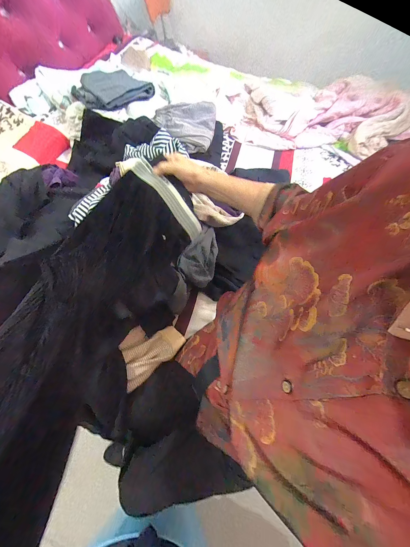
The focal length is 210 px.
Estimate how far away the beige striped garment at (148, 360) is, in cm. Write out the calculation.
Endpoints: (126, 390), (185, 339)
Real span ~ 19.3 cm
Span in pixels = sqrt((185 - 126)**2 + (390 - 339)**2) = 78 px
Distance = focal length * real span / span in pixels = 210 * 19.3 / 78 = 52.0 cm
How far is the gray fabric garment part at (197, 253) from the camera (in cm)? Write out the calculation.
Endpoints: (214, 230), (181, 275)
Real span ~ 16.4 cm
Span in pixels = sqrt((214 - 181)**2 + (275 - 230)**2) = 56 px
Distance = focal length * real span / span in pixels = 210 * 16.4 / 56 = 61.5 cm
